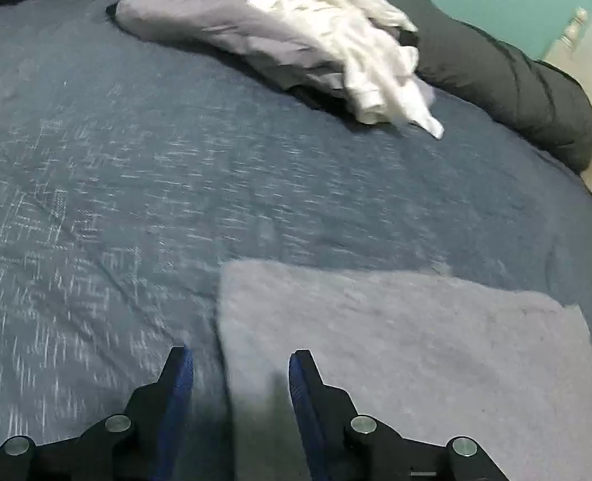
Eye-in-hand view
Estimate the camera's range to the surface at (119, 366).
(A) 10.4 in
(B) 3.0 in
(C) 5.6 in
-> (C) 5.6 in
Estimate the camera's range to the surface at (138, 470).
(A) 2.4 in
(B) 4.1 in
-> (A) 2.4 in
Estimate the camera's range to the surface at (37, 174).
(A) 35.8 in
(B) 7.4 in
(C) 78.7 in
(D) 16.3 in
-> (B) 7.4 in
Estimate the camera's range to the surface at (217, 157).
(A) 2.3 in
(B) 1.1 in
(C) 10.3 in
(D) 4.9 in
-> (C) 10.3 in
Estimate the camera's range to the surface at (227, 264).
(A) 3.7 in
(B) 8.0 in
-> (B) 8.0 in
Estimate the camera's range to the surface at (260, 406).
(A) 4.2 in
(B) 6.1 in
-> (B) 6.1 in
